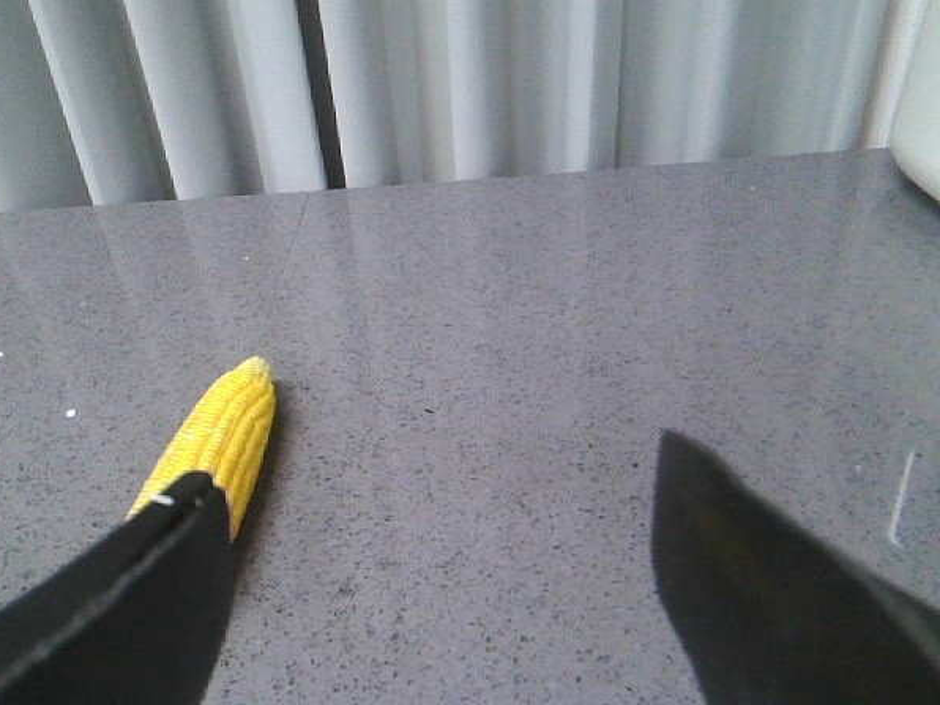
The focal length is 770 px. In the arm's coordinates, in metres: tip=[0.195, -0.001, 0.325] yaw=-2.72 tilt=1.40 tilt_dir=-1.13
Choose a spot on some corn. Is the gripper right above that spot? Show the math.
Corn: at (223, 429)
Spot straight below the gripper: below the picture
Error right in the picture ~ -0.133 m
Error up in the picture ~ 0.235 m
Picture right, in the arm's axes = (cos(yaw), sin(yaw)) = (cos(-2.72), sin(-2.72)) = (-0.912, -0.409)
Picture up, in the arm's axes = (-sin(yaw), cos(yaw)) = (0.409, -0.912)
Move = error right * picture right + error up * picture up = -0.133 * (-0.912, -0.409) + 0.235 * (0.409, -0.912) = (0.217, -0.160) m
Target = tip + move = (0.195, -0.001) + (0.217, -0.160) = (0.412, -0.161) m
Distance to move = sqrt(0.217**2 + (-0.160)**2) = 0.270 m
Lined up (within 0.02 m)? 0.270 >= 0.02, so no
